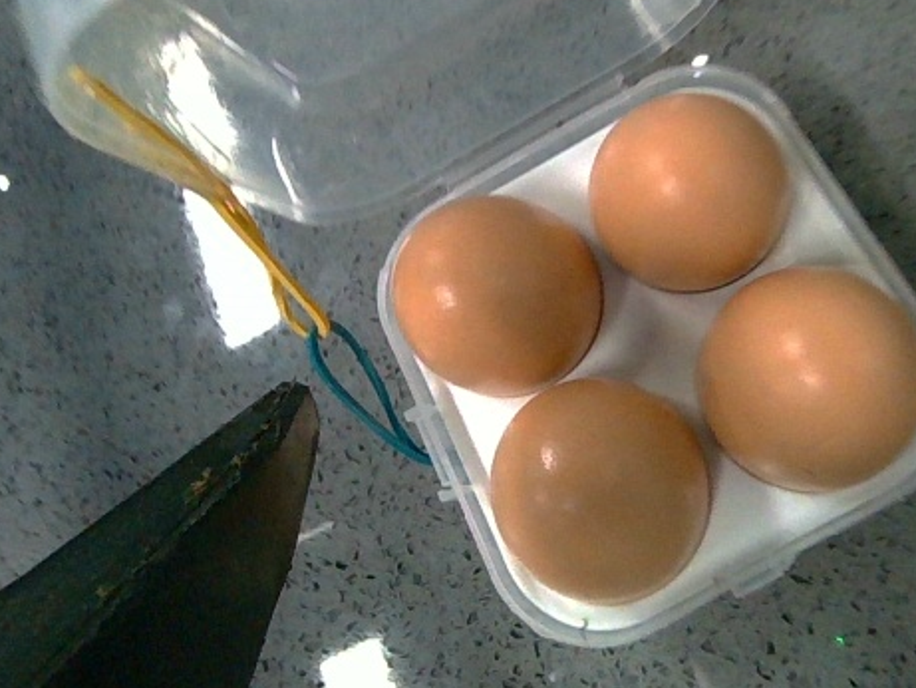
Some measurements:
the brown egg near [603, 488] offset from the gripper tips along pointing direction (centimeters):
1.9
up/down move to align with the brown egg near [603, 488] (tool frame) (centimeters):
down 3.5
